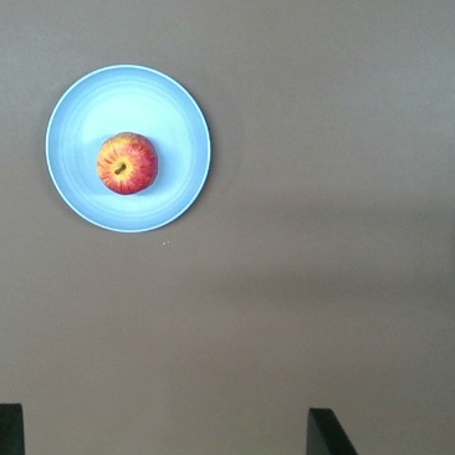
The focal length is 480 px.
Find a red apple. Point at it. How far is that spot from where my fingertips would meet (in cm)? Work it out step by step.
Where the fingertips would meet: at (166, 435), depth ≈ 16.4 cm
Red apple: at (127, 162), depth ≈ 54.8 cm
Forward = object depth - fingertip depth = 54.8 - 16.4 = 38.4 cm
Right of the fingertips ≈ -6.8 cm
Down from the fingertips ≈ -16.6 cm
Straight-line distance = √(forward² + right² + down²) = √(38.4² + (-6.8)² + (-16.6)²) = 42.4 cm
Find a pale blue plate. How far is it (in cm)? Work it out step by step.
Location: (169, 105)
Edges: (128, 65), (128, 231)
Size in pixels = 231 - 65 = 166 px
Actual size ≈ 19.9 cm
Depth = focal length · actual size / size in pixels = 480 · 19.9 / 166 = 57.5 cm
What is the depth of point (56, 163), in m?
0.592
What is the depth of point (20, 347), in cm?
66.8
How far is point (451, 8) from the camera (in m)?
0.564
